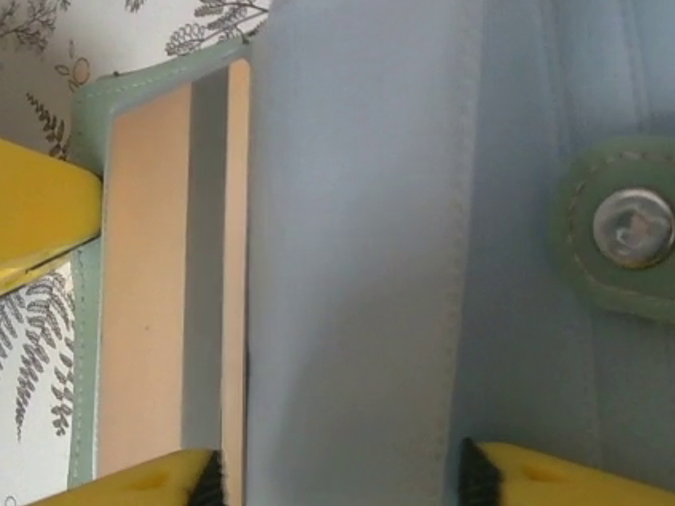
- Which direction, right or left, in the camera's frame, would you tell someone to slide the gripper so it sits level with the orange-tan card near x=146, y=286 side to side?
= left
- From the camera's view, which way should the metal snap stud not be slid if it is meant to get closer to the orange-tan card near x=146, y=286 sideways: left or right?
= right
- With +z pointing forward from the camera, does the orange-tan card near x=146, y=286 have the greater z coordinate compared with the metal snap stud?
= yes
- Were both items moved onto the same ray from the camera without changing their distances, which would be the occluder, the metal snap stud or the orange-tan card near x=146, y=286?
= the metal snap stud
